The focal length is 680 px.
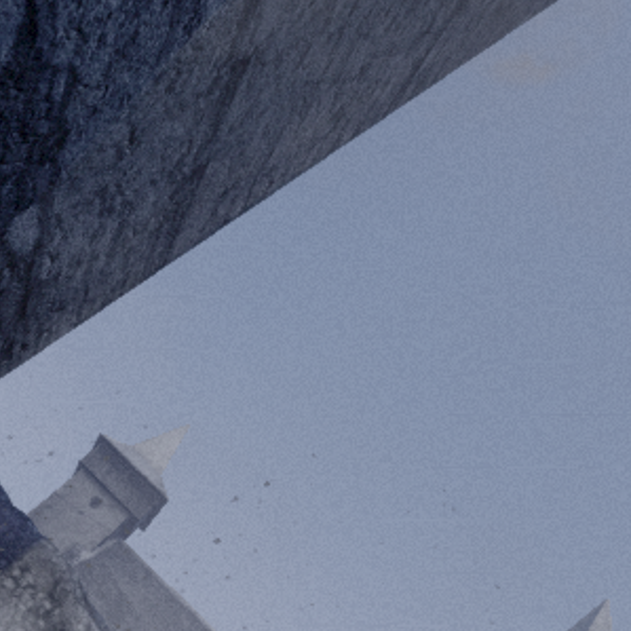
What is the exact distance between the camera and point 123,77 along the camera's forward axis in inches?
79.7

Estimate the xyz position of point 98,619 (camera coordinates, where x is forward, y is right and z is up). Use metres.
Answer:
(7.44, -2.61, -3.62)

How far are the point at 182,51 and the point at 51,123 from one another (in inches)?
21.0

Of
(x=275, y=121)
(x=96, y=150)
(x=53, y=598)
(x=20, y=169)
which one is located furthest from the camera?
(x=53, y=598)

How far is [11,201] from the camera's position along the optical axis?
196cm

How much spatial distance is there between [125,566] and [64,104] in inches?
1181

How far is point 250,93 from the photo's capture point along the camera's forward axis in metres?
2.86

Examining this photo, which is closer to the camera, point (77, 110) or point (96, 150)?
point (77, 110)

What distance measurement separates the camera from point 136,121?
7.39 ft

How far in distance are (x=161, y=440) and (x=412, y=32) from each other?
3122cm

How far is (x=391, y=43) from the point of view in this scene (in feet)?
13.0

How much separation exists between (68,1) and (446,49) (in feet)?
12.9

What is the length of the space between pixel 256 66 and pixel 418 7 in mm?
1548

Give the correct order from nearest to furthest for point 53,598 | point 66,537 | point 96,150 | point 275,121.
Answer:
point 96,150
point 275,121
point 53,598
point 66,537

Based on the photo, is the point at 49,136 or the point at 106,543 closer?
the point at 49,136

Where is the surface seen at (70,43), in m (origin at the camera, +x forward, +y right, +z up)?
(1.73, -0.63, 0.68)

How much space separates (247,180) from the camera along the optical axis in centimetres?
359

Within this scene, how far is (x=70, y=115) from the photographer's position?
193cm

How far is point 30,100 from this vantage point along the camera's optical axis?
1.74 meters

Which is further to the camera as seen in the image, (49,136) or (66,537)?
(66,537)

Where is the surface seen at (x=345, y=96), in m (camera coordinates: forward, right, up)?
(3.93, 0.13, 1.18)

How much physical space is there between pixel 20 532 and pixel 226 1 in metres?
6.99

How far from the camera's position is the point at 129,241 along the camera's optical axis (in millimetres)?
2875
